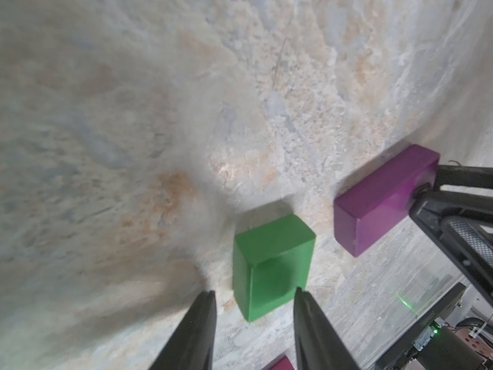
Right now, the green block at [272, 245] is 2.5 cm from the gripper tips.
